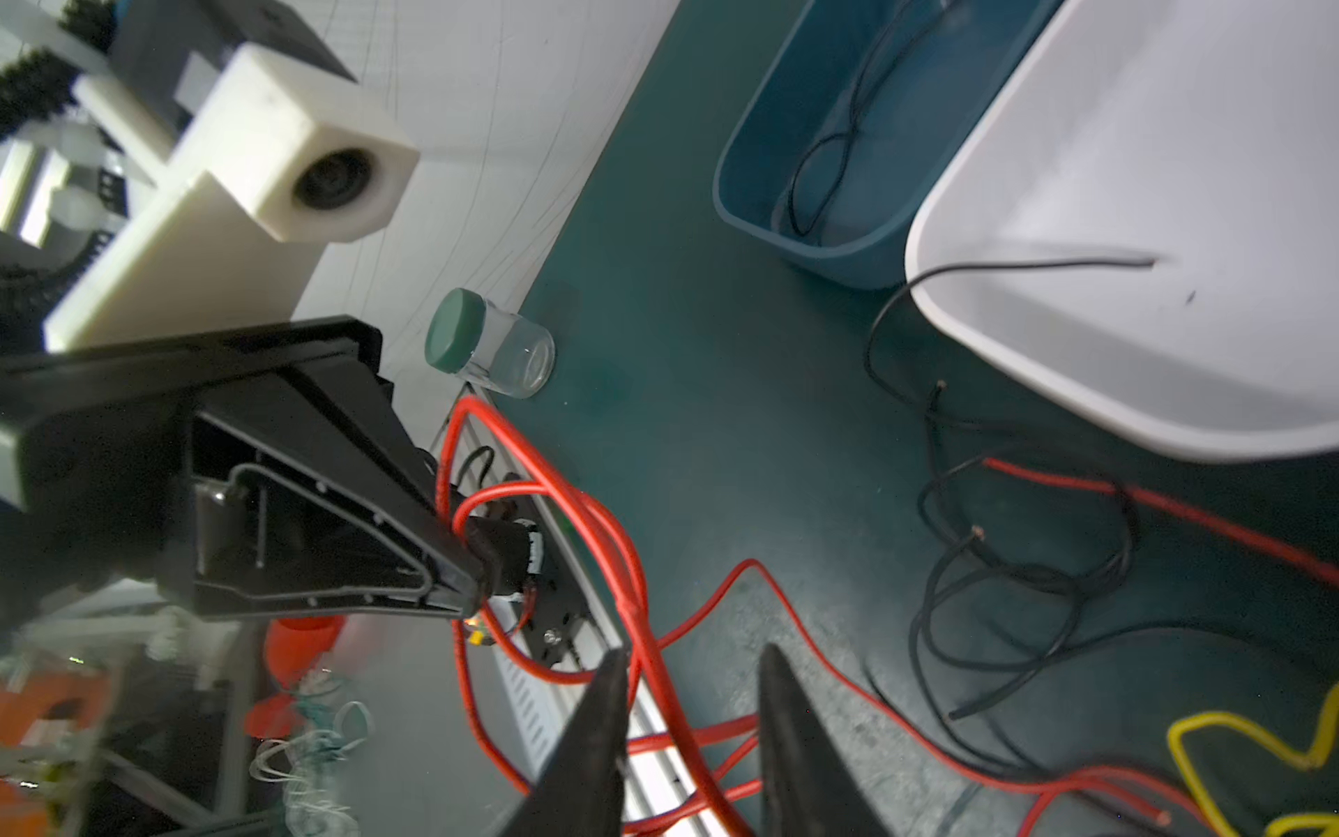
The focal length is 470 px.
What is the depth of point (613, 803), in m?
0.06
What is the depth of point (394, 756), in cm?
51.4
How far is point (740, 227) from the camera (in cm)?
30.6
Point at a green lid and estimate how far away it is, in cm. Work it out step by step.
Pixel: (454, 331)
Edges: (438, 368), (473, 292)
Apparent span = √((473 − 438)² + (368 − 292)²) = 84 px
Actual span ≈ 7.9 cm
Distance from the camera = focal length × actual span ÷ apparent span = 470 × 7.9 ÷ 84 = 44.2 cm
